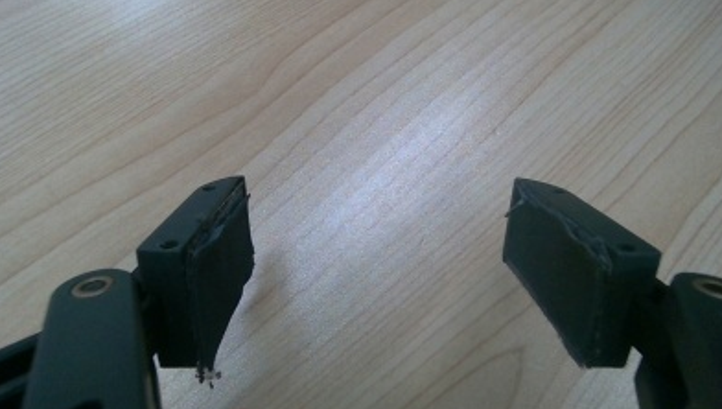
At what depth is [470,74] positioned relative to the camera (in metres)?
0.154

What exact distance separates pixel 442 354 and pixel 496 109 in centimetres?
8.9

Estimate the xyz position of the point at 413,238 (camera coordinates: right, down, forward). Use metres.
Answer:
(0.017, 0.011, 0.128)

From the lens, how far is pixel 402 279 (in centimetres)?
12.3

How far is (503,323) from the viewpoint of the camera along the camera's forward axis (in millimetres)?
119

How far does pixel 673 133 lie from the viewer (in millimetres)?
147

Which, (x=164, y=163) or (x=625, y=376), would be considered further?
(x=164, y=163)

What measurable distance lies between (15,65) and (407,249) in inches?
6.29

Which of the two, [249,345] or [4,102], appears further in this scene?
[4,102]

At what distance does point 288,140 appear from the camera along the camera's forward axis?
139mm

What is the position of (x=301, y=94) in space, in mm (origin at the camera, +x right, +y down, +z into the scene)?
(-22, -40, 147)

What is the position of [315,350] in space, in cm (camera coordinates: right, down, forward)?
(-1.3, 4.2, 11.4)

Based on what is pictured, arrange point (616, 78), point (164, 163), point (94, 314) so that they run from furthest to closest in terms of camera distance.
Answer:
point (616, 78), point (164, 163), point (94, 314)

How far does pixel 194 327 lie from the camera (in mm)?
72

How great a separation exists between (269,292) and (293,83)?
7.7 centimetres

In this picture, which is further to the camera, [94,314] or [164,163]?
[164,163]

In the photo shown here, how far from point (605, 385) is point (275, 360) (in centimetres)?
9.4

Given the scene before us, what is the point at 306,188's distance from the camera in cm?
13.3

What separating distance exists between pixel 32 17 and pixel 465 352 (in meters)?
0.202

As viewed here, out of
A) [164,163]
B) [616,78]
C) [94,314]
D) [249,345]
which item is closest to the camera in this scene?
[94,314]

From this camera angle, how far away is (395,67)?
0.504 ft

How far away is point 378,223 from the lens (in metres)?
0.129
